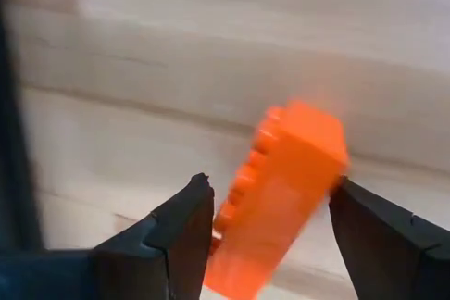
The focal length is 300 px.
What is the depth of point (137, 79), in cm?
11.8
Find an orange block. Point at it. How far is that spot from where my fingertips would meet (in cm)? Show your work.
Where the fingertips would meet: pixel (273, 188), depth ≈ 11.0 cm
Orange block: pixel (291, 171), depth ≈ 8.4 cm
Ahead = object depth - fingertip depth = 8.4 - 11.0 = -2.6 cm
Right of the fingertips ≈ 0.3 cm
Down from the fingertips ≈ -0.9 cm
Straight-line distance = sqrt(ahead^2 + right^2 + down^2) = sqrt((-2.6)^2 + 0.3^2 + (-0.9)^2) = 2.8 cm
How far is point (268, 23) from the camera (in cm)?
10.0
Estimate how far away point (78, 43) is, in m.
0.119
